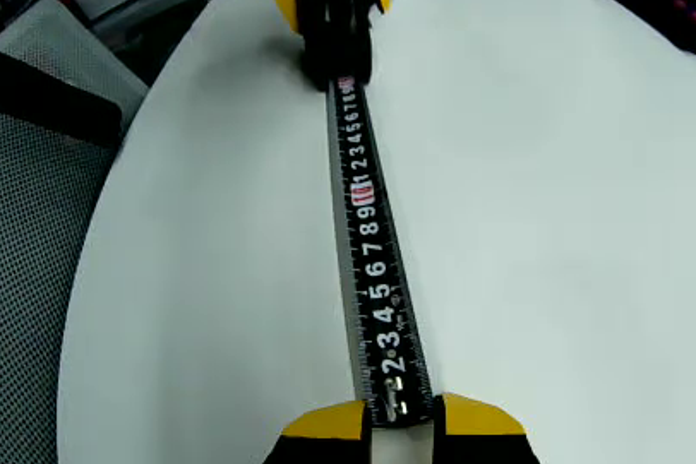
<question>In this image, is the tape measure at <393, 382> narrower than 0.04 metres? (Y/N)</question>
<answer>Y</answer>
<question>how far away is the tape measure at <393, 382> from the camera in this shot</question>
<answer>The tape measure at <393, 382> sits about 119 millimetres away.</answer>
